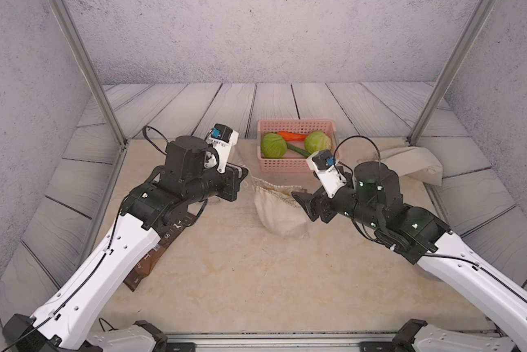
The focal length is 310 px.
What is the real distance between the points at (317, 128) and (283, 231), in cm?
52.1
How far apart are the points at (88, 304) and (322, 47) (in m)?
0.912
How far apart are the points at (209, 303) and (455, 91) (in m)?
1.017
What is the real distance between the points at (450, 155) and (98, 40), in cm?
123.3
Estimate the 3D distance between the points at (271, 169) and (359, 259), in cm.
40.6
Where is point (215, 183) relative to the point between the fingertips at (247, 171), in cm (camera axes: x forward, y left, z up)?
-10.8, 6.2, -1.9
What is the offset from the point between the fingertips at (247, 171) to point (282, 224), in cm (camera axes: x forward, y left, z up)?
12.0, -9.1, -14.3
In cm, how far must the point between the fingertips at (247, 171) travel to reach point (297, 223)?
22.6
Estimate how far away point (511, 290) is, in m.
0.428
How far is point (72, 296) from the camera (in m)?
0.406
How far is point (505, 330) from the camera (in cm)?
42.9
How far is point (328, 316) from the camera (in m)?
0.816
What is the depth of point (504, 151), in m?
0.831
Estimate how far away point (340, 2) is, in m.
0.881
